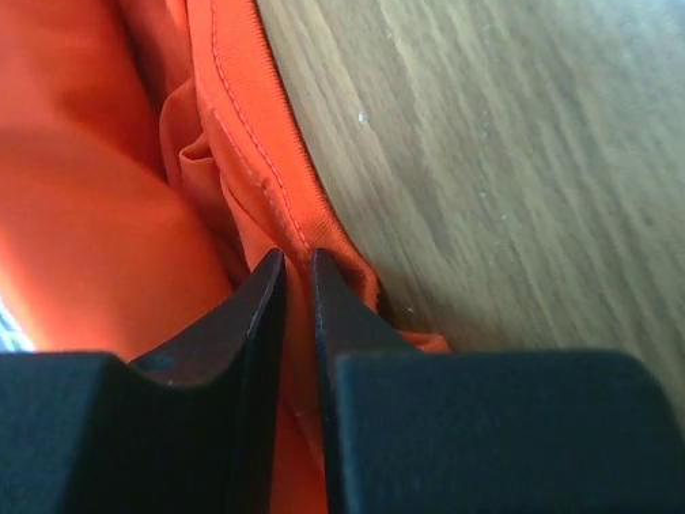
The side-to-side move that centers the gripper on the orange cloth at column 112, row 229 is 0.046 m left.
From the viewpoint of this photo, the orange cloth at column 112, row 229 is 0.133 m away.
